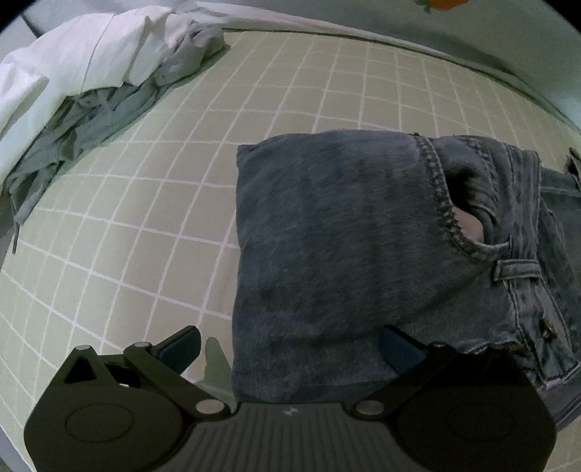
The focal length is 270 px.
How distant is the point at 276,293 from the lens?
0.14 m

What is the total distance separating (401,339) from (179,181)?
19.7 centimetres

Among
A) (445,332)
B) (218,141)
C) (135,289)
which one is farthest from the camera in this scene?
(218,141)

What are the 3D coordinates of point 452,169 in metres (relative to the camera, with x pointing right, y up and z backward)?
(0.098, 0.052, -0.132)

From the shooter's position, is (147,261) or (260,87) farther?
(260,87)

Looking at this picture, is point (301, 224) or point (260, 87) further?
point (260, 87)

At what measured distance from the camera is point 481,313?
129mm

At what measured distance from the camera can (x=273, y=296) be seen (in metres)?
0.14

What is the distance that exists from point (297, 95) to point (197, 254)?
0.602ft

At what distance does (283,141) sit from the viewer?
171 mm

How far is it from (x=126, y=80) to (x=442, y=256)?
325 mm

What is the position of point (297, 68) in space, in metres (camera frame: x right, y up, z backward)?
(0.012, 0.216, -0.255)

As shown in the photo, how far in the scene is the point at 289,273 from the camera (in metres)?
0.14

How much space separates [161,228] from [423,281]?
183mm

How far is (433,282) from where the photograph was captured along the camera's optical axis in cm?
12.8

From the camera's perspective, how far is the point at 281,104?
0.23 m

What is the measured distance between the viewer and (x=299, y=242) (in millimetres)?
143

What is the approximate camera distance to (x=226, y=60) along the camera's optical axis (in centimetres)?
27.6

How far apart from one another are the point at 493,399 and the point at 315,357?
93mm

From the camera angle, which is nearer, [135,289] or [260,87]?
[135,289]

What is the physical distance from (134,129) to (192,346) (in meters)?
0.26

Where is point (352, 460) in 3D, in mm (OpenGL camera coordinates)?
(13, -39, -40)

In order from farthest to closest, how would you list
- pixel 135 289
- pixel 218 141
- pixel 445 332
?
pixel 218 141 > pixel 135 289 > pixel 445 332
